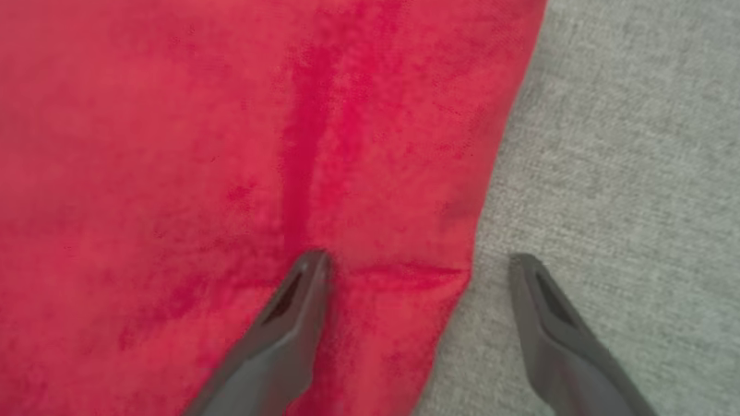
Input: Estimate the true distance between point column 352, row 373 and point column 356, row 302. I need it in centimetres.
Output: Roughly 1.5 cm.
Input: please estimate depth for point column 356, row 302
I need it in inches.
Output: Roughly 4.0 in.
